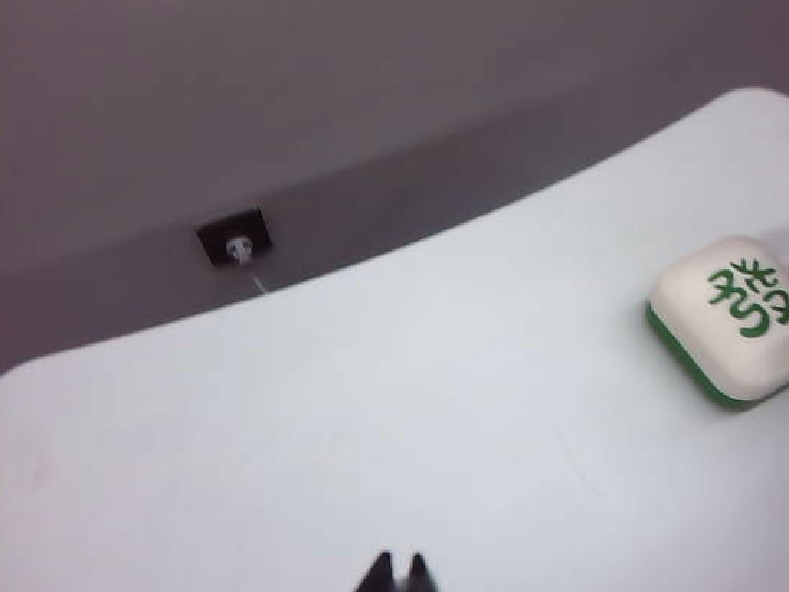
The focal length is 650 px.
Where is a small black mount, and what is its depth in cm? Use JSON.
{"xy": [236, 238], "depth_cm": 90.5}
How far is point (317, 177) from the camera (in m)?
0.897
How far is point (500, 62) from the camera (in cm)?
88.7
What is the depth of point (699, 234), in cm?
53.6
